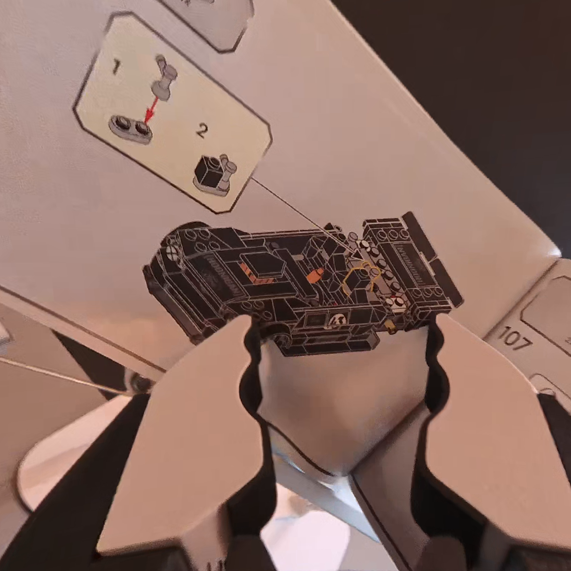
Query: Given the printed black car drawing at (300,280) and the spot at pixel (466,410), return the one closer to the camera.
Result: the spot at pixel (466,410)
Query: From the viewpoint of this shot, is the spot at pixel (376,495) under 290 millimetres away? Answer yes or no.
Result: yes
Query: How far would I have to move to get from the spot at pixel (466,410) to the printed black car drawing at (300,280) in a straight line? Roughly is fine.
Result: 67 millimetres
Query: The spot at pixel (142,521) or the spot at pixel (131,366): which one is farther away from the camera?
Result: the spot at pixel (131,366)
Query: From where this photo was taken, how far away is the spot at pixel (368,144)? Roughly is fine.
Result: 110 millimetres
Query: How far into the scene is the spot at pixel (478,312), counting from the camera? Roughly is fine.
Result: 126 millimetres
Query: Quick one: depth of the spot at pixel (168,217)? Roughly is fine.
Result: 123 millimetres
